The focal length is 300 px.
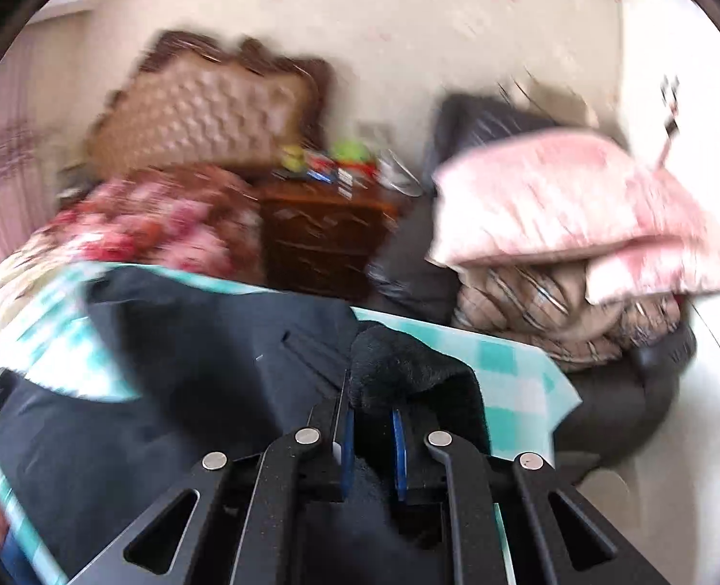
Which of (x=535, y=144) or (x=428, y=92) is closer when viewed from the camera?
(x=535, y=144)

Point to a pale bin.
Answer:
(603,487)

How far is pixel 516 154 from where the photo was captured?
0.537 m

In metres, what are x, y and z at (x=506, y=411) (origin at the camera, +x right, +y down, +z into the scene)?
(0.167, 0.134, 0.291)

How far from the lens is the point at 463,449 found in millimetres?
69

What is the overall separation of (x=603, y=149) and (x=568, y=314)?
364 mm

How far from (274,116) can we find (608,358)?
1.489 metres

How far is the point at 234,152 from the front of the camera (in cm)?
128.8

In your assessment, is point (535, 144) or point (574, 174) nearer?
point (574, 174)

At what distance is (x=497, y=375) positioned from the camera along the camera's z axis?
336 millimetres

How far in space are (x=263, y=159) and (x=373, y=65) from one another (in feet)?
2.192

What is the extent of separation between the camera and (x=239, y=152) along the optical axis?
128.4cm

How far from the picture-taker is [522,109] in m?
0.755

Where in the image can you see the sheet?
(512, 386)

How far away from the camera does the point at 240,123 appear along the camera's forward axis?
119.5cm

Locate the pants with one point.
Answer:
(175, 422)

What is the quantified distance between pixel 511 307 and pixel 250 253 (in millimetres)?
919

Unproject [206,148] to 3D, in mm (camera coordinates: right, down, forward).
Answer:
(-817, -777, 1304)

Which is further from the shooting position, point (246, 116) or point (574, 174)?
point (246, 116)

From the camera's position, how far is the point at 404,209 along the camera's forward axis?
0.922 metres
